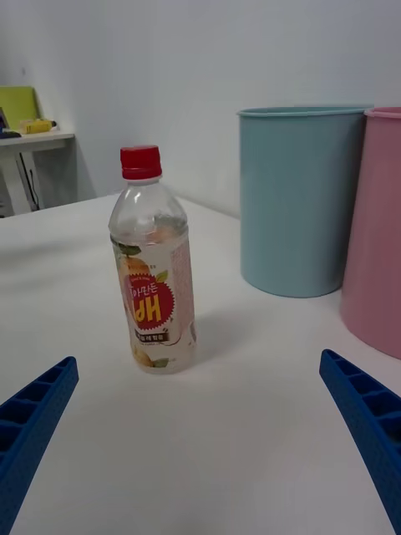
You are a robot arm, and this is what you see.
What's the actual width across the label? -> Roughly 62 mm
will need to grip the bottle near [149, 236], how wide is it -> Roughly 63 mm
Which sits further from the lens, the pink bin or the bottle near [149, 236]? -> The pink bin
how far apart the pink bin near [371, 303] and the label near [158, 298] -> Roughly 213 mm
